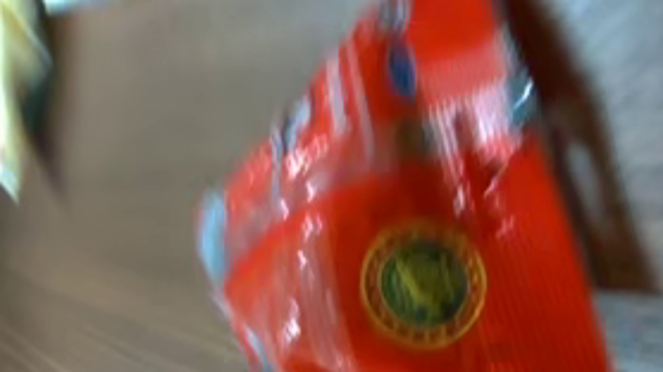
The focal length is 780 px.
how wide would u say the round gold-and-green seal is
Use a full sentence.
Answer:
To grasp the round gold-and-green seal, the gripper must open about 3.0 cm.
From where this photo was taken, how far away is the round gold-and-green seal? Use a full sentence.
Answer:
The picture puts the round gold-and-green seal at a depth of 18.5 cm.
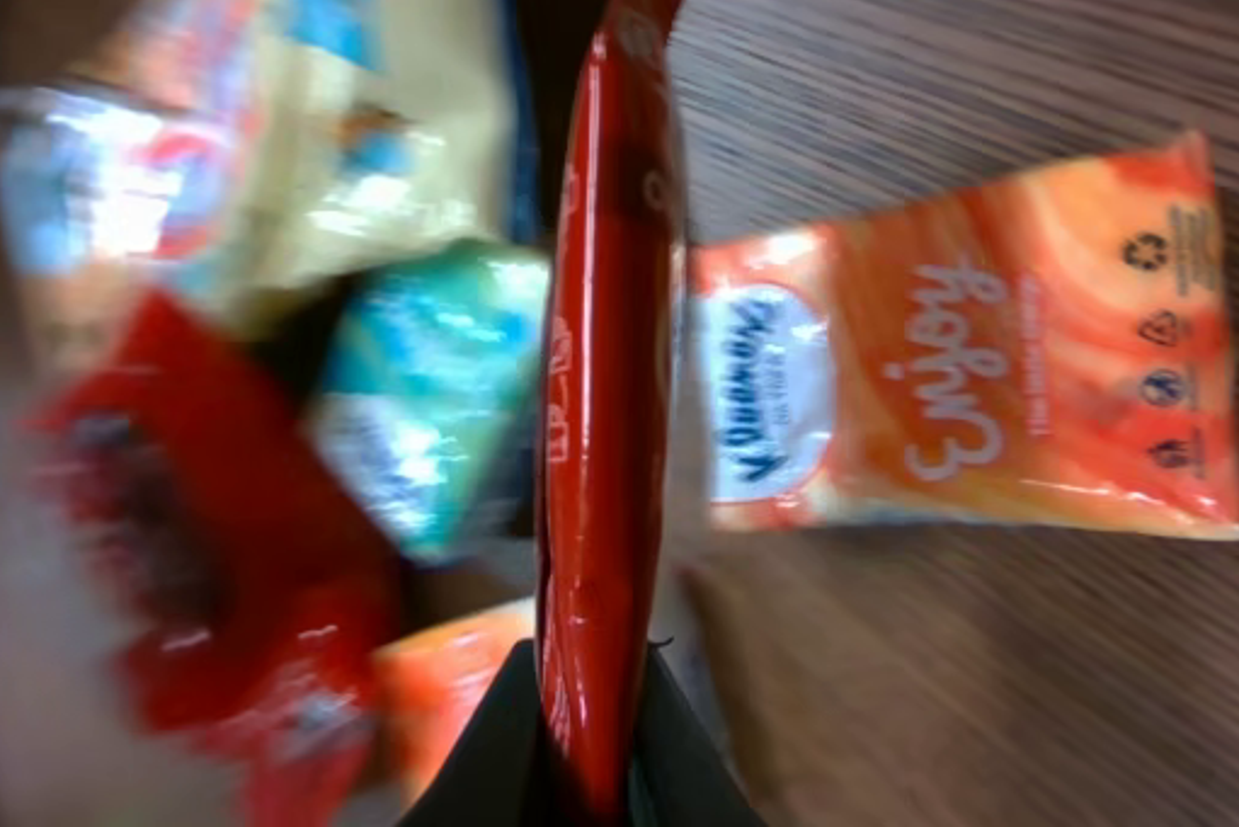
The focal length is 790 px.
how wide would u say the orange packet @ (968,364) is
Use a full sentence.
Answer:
To grasp the orange packet @ (968,364), the gripper must open about 4.6 cm.
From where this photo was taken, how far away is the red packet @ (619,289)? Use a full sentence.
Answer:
The picture puts the red packet @ (619,289) at a depth of 7.5 cm.
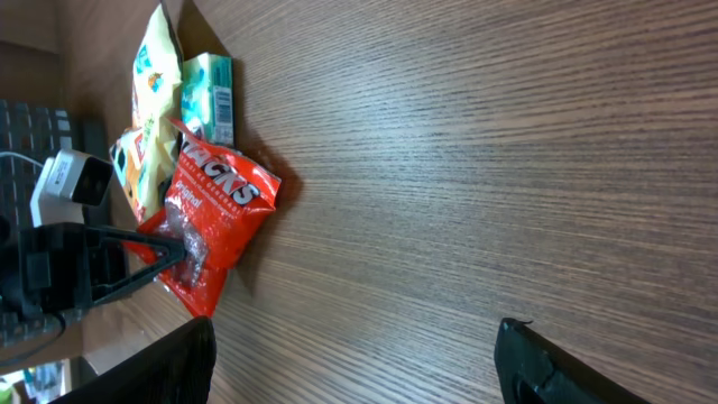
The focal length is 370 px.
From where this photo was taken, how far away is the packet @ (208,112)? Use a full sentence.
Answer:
The picture puts the packet @ (208,112) at a depth of 29.6 cm.
